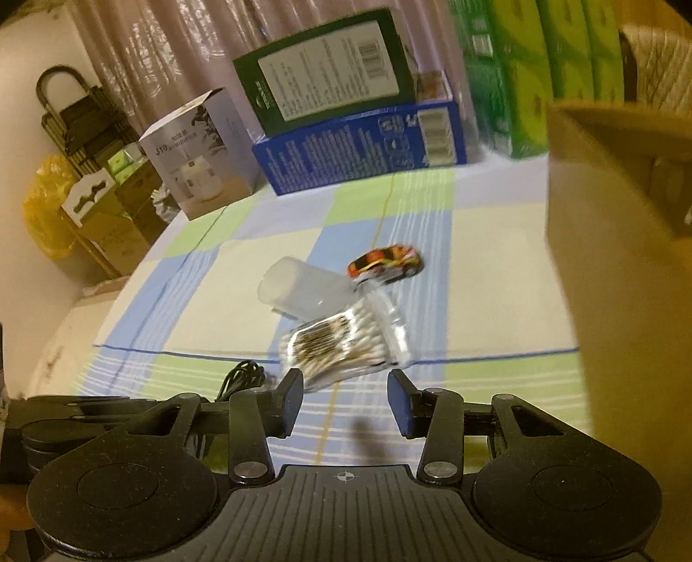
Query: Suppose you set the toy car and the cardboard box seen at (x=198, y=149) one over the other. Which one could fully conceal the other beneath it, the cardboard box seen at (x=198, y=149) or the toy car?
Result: The cardboard box.
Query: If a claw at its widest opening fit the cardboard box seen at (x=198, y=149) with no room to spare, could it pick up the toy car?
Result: Yes.
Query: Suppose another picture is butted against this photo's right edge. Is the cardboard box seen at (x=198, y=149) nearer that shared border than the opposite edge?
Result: No.
